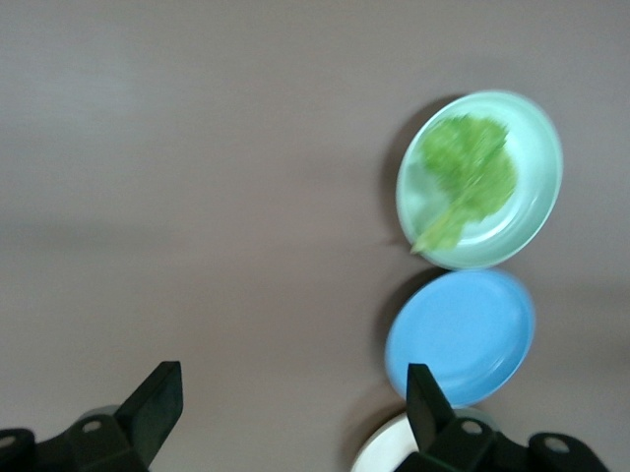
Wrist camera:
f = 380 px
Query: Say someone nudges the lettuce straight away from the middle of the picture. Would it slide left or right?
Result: right
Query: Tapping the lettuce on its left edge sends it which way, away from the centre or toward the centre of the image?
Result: away from the centre
